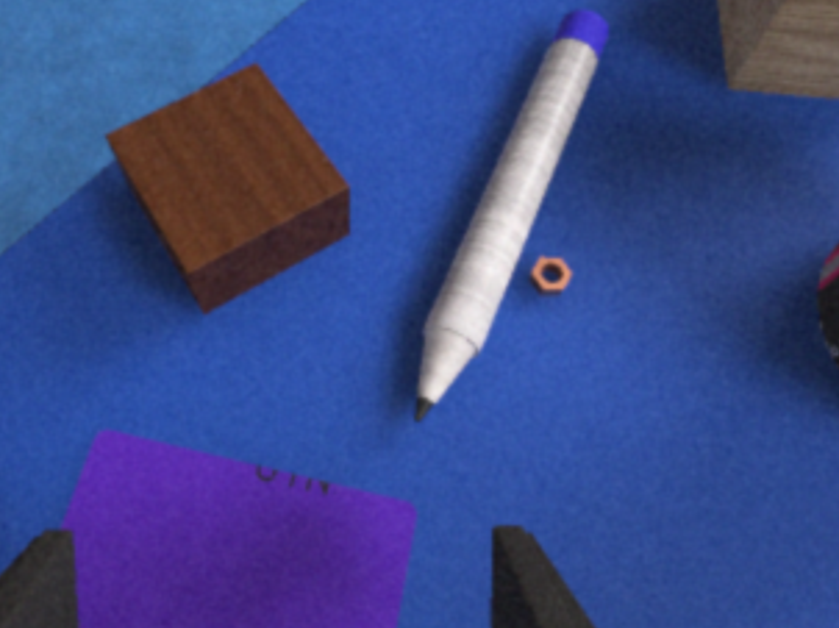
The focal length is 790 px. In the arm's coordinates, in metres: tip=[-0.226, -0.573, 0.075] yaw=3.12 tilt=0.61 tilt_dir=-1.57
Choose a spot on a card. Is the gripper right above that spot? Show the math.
Card: at (237, 584)
Going straight down, the gripper lands at: (298, 599)
Gap right in the picture ≈ -0.015 m
Gap up in the picture ≈ 0.003 m
Picture right, in the arm's axes = (cos(yaw), sin(yaw)) = (cos(3.12), sin(3.12)) = (-1.000, 0.022)
Picture up, in the arm's axes = (-sin(yaw), cos(yaw)) = (-0.022, -1.000)
Move = gap right × picture right + gap up × picture up = -0.015 × (-1.000, 0.022) + 0.003 × (-0.022, -1.000) = (0.015, -0.003) m
Target = tip + move = (-0.226, -0.573) + (0.015, -0.003) = (-0.211, -0.576) m
Length of the move = √(0.015² + (-0.003)²) = 0.015 m
Lined up (within 0.02 m)? 0.015 < 0.02, so yes
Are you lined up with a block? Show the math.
Block: at (231, 184)
Going straight down, the gripper lands at: (298, 599)
Gap right in the picture ≈ -0.017 m
Gap up in the picture ≈ 0.101 m
Picture right, in the arm's axes = (cos(yaw), sin(yaw)) = (cos(3.12), sin(3.12)) = (-1.000, 0.022)
Picture up, in the arm's axes = (-sin(yaw), cos(yaw)) = (-0.022, -1.000)
Move = gap right × picture right + gap up × picture up = -0.017 × (-1.000, 0.022) + 0.101 × (-0.022, -1.000) = (0.015, -0.101) m
Target = tip + move = (-0.226, -0.573) + (0.015, -0.101) = (-0.211, -0.674) m
Length of the move = √(0.015² + (-0.101)²) = 0.102 m
Lined up (within 0.02 m)? 0.102 ≥ 0.02, so no
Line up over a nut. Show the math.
Nut: at (551, 268)
Going straight down, the gripper lands at: (298, 599)
Gap right in the picture ≈ 0.071 m
Gap up in the picture ≈ 0.087 m
Picture right, in the arm's axes = (cos(yaw), sin(yaw)) = (cos(3.12), sin(3.12)) = (-1.000, 0.022)
Picture up, in the arm's axes = (-sin(yaw), cos(yaw)) = (-0.022, -1.000)
Move = gap right × picture right + gap up × picture up = 0.071 × (-1.000, 0.022) + 0.087 × (-0.022, -1.000) = (-0.073, -0.085) m
Target = tip + move = (-0.226, -0.573) + (-0.073, -0.085) = (-0.299, -0.658) m
Length of the move = √((-0.073)² + (-0.085)²) = 0.112 m
Lined up to begin with (within 0.02 m)? 0.112 ≥ 0.02, so no
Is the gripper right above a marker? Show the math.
Marker: at (509, 207)
Going straight down, the gripper lands at: (298, 599)
Gap right in the picture ≈ 0.059 m
Gap up in the picture ≈ 0.098 m
Picture right, in the arm's axes = (cos(yaw), sin(yaw)) = (cos(3.12), sin(3.12)) = (-1.000, 0.022)
Picture up, in the arm's axes = (-sin(yaw), cos(yaw)) = (-0.022, -1.000)
Move = gap right × picture right + gap up × picture up = 0.059 × (-1.000, 0.022) + 0.098 × (-0.022, -1.000) = (-0.061, -0.097) m
Target = tip + move = (-0.226, -0.573) + (-0.061, -0.097) = (-0.287, -0.670) m
Length of the move = √((-0.061)² + (-0.097)²) = 0.115 m
Lined up (within 0.02 m)? 0.115 ≥ 0.02, so no
